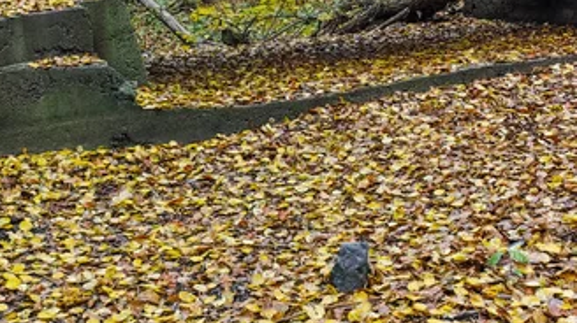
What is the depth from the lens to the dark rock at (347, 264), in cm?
346.3
